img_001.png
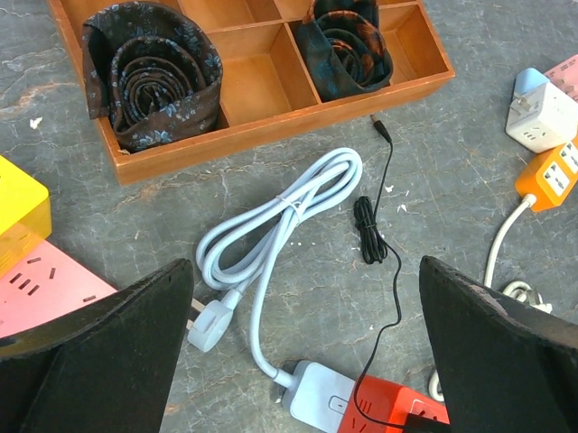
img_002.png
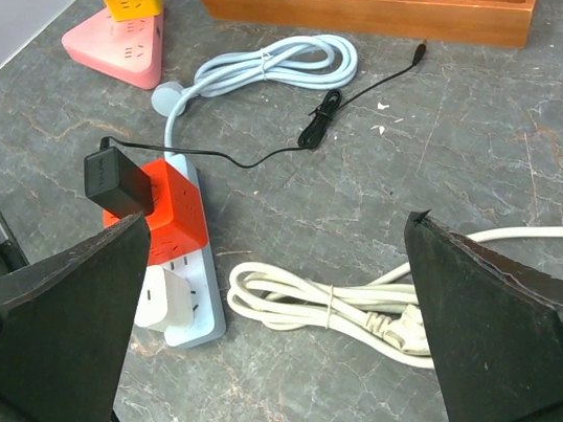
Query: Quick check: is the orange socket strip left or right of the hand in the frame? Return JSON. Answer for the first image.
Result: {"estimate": "right"}
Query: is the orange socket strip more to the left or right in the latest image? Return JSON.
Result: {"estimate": "left"}
